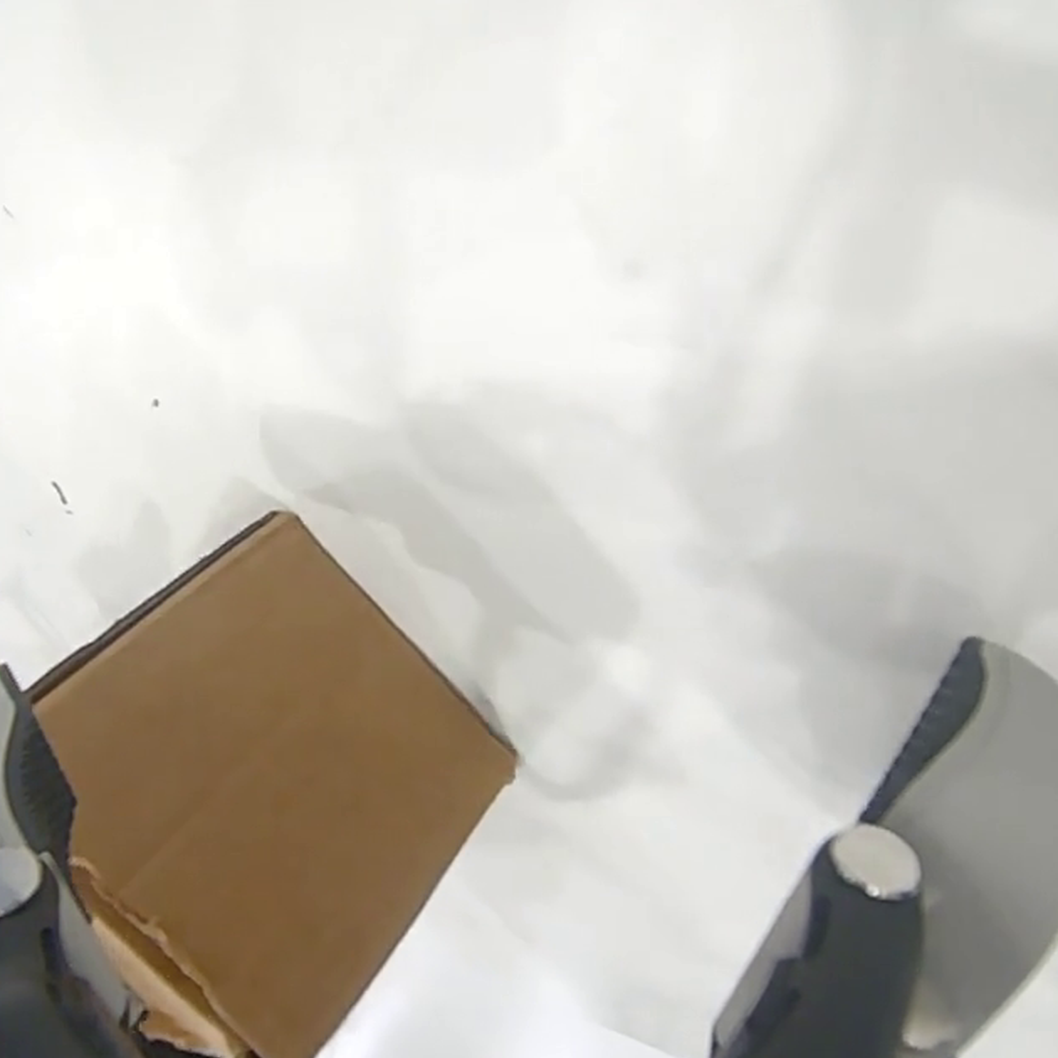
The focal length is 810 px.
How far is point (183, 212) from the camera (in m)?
0.134
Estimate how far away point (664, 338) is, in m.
0.102
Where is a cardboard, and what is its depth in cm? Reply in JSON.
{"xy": [272, 768], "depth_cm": 15.1}
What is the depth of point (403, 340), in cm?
12.5
